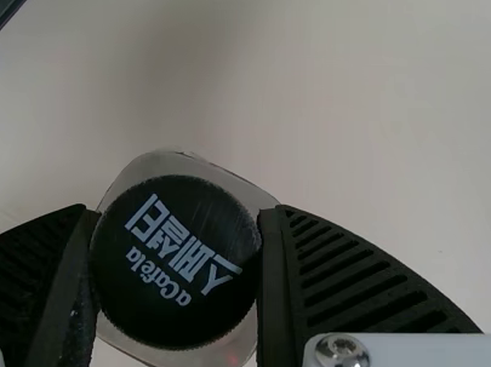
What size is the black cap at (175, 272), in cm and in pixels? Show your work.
Real span ≈ 3.9 cm
Endpoints: (175, 176), (175, 348)
Apparent span = 348 - 176 = 172 px
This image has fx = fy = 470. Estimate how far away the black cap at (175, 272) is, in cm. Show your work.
Depth = focal length · real span / apparent span = 470 · 3.9 / 172 = 10.7 cm
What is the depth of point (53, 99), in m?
0.320
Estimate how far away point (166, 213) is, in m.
0.106
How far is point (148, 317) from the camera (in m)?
0.105
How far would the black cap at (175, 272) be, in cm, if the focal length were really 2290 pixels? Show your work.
Depth = focal length · real span / apparent span = 2290 · 3.9 / 172 = 51.9 cm
